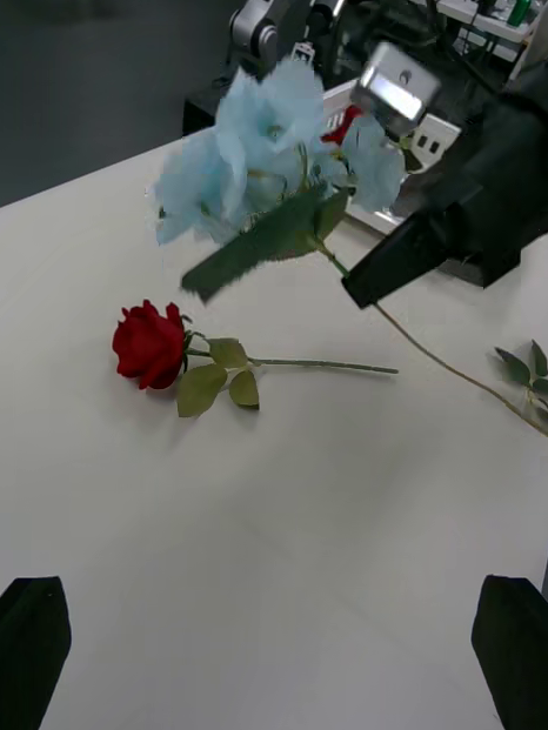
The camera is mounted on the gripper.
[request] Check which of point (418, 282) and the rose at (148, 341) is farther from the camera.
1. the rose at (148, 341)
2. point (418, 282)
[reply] 2.
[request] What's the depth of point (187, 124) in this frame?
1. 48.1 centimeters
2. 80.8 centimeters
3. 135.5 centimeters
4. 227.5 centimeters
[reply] 4.
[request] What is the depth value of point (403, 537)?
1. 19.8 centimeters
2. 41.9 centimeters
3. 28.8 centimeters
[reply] 2.
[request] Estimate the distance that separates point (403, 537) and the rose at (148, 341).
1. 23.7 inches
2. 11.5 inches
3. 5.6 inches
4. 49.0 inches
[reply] 2.
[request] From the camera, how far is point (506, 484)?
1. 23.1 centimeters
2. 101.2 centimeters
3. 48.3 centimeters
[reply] 3.
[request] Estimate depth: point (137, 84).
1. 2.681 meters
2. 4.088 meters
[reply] 1.
